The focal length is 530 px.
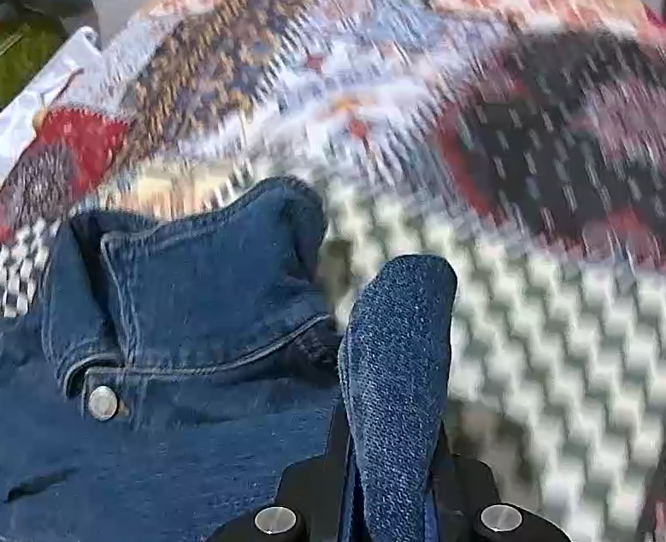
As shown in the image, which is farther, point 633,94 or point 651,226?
point 633,94

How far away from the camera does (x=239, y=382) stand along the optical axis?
8.42 inches

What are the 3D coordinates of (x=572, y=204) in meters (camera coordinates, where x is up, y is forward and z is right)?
(0.038, 0.273, 0.134)

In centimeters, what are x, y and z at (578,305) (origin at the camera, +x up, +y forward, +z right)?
(-1.7, 23.8, 12.0)

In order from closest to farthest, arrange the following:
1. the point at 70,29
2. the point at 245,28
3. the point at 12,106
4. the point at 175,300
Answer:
the point at 175,300
the point at 245,28
the point at 12,106
the point at 70,29

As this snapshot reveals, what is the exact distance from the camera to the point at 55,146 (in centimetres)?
54.1

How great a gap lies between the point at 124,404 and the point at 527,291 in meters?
0.205

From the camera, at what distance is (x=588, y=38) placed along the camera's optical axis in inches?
14.47

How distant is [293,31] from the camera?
486 millimetres

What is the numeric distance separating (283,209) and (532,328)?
0.134 m

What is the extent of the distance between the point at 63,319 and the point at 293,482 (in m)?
0.201

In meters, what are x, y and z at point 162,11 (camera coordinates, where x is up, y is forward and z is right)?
(0.339, 0.608, -0.231)

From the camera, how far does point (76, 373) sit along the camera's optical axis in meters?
0.236

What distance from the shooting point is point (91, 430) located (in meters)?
0.236

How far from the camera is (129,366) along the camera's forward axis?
0.235 meters

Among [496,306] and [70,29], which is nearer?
[496,306]

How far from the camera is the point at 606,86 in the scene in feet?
1.060

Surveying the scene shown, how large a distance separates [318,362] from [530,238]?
0.138m

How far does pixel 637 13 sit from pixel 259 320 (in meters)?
0.484

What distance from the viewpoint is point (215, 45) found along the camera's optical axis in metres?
0.507

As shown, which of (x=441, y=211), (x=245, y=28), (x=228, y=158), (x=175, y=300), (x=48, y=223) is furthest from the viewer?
(x=245, y=28)

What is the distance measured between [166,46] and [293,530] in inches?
23.69

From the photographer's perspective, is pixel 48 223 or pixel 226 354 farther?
pixel 48 223
